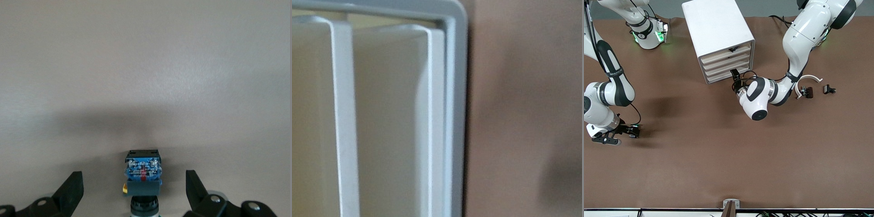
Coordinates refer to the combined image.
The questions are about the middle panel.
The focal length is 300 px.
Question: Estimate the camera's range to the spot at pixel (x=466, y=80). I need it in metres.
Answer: 0.224 metres

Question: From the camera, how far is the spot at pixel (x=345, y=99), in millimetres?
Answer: 176 millimetres

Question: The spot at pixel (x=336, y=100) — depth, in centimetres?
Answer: 17.3 centimetres

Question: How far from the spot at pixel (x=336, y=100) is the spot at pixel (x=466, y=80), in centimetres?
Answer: 9.6 centimetres

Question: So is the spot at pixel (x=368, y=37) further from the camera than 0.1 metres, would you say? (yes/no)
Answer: Yes

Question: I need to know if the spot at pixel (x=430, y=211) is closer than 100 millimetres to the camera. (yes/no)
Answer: No

